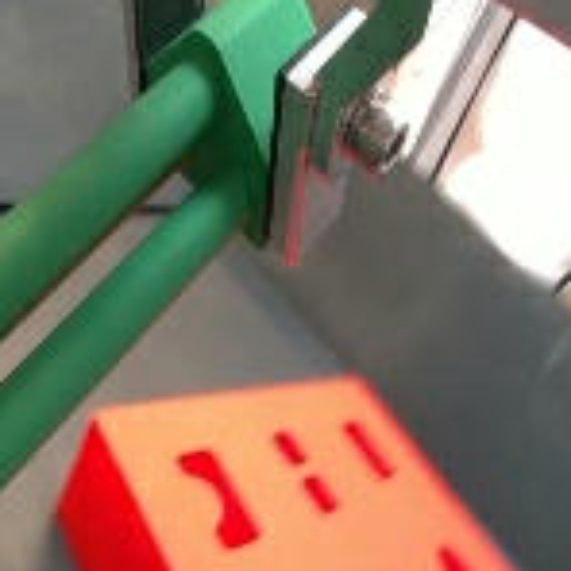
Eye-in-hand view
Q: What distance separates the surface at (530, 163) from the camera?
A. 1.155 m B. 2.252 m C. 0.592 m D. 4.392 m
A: C
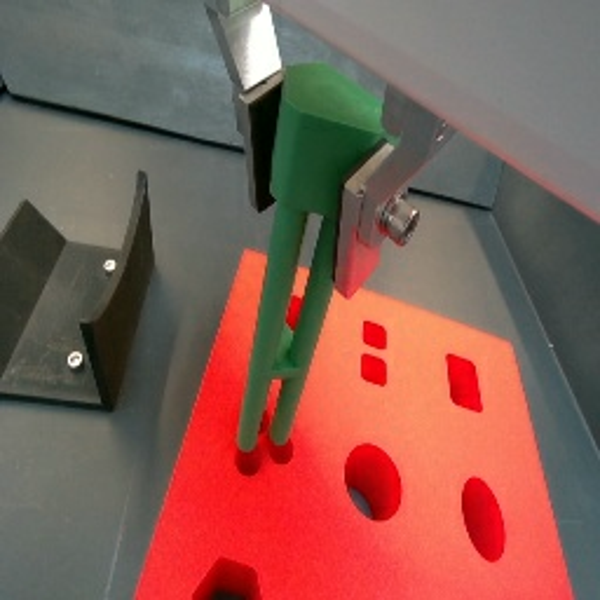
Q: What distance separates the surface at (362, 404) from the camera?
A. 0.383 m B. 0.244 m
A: B
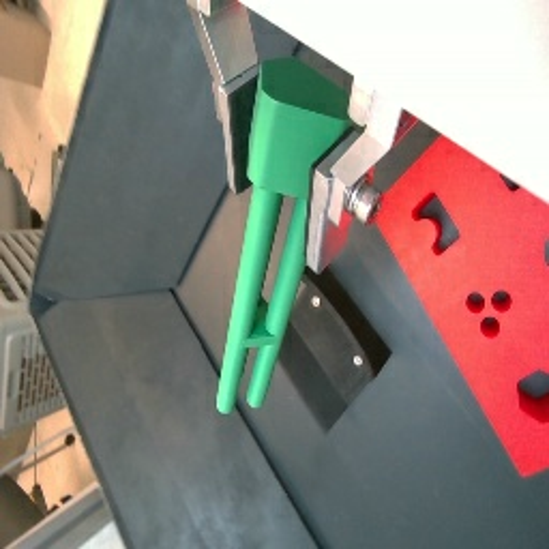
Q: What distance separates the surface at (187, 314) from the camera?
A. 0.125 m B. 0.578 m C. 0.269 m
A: B
